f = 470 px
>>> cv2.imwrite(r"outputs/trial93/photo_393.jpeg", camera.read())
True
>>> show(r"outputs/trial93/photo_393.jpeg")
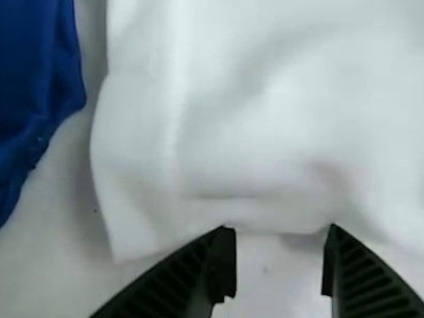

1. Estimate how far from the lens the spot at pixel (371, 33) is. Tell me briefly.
The depth is 129mm.
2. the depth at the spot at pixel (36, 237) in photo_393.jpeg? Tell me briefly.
Depth: 150mm.
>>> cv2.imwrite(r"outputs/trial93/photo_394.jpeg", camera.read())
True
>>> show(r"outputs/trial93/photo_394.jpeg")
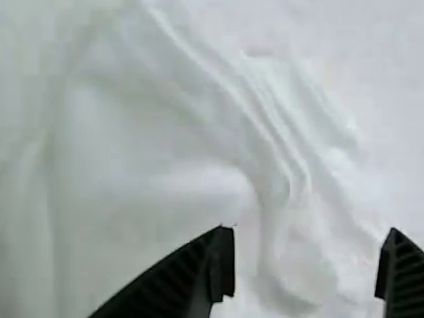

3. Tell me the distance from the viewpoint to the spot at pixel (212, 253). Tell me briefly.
118mm from the camera.
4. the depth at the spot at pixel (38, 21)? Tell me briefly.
Approximately 213mm.
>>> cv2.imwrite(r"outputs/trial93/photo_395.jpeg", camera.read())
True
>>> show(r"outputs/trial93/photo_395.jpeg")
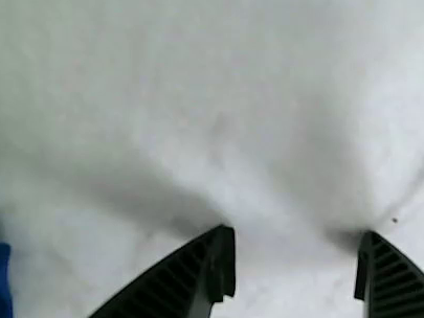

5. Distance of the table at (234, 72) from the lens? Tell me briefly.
I'd estimate 98mm.
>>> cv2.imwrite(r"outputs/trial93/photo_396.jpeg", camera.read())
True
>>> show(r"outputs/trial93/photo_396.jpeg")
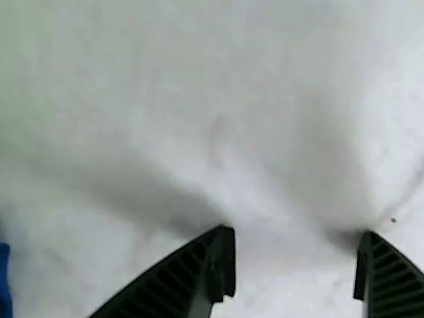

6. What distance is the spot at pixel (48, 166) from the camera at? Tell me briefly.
115mm or so.
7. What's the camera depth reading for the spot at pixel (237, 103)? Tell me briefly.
103mm from the camera.
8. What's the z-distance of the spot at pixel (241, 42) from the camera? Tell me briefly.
That's 95mm.
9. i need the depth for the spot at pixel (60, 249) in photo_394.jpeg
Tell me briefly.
Close to 223mm.
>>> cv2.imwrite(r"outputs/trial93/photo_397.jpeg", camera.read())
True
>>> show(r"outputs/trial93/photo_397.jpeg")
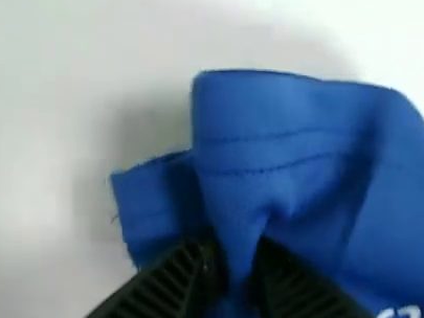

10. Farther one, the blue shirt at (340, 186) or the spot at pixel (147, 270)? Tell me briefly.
The blue shirt at (340, 186).
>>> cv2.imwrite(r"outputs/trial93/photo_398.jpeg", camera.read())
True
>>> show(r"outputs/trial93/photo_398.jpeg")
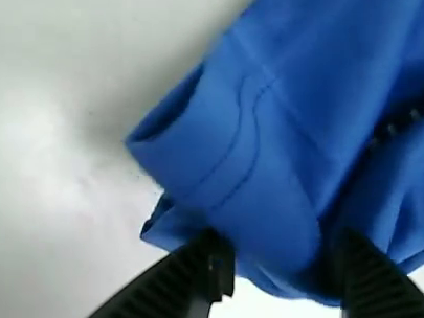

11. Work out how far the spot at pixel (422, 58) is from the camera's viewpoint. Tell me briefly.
That's 149mm.
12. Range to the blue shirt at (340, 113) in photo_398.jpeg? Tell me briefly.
The blue shirt at (340, 113) in photo_398.jpeg sits about 145mm away.
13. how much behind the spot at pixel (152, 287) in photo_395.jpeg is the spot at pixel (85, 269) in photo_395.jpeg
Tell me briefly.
Close to 35mm.
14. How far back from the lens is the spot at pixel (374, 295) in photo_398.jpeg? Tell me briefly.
Looks like 99mm.
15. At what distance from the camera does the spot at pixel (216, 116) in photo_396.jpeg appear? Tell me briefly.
Maybe 105mm.
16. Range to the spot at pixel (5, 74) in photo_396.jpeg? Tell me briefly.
The spot at pixel (5, 74) in photo_396.jpeg sits about 103mm away.
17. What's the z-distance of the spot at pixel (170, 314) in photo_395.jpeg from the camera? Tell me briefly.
The depth is 94mm.
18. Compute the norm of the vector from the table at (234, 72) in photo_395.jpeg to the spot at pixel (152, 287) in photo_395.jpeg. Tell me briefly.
Around 48mm.
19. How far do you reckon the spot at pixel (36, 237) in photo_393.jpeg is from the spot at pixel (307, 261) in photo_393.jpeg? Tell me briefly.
About 83mm.
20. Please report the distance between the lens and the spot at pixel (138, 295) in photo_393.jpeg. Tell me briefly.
Roughly 114mm from the viewpoint.
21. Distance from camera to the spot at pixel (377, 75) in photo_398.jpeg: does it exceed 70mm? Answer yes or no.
yes
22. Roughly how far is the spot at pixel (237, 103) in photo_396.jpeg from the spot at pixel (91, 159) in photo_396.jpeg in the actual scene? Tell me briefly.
Best guess: 37mm.
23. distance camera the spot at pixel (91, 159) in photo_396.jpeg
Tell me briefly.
Close to 113mm.
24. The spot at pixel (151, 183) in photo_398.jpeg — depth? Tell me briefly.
Estimated at 185mm.
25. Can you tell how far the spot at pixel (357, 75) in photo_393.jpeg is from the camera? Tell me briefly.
Depth: 136mm.
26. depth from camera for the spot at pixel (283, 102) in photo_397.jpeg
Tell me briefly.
It's 123mm away.
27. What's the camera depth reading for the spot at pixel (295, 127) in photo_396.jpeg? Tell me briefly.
About 105mm from the camera.
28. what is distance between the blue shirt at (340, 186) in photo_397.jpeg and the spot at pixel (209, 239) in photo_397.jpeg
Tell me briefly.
Looks like 40mm.
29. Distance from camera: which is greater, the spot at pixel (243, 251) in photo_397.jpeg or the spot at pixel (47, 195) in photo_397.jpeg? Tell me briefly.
The spot at pixel (47, 195) in photo_397.jpeg is further away.
